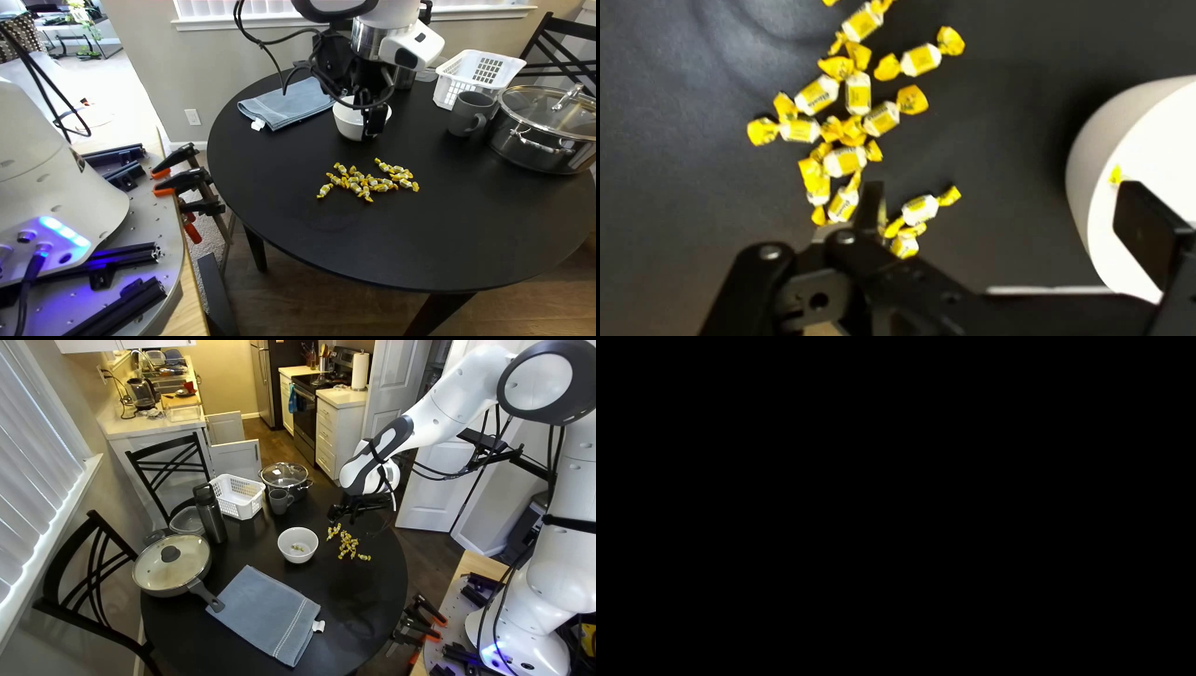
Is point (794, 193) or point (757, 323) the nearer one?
point (757, 323)
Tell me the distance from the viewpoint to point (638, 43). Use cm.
24.4
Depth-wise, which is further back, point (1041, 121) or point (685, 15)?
point (1041, 121)
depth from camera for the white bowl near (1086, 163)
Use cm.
26.2
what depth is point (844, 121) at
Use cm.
27.5
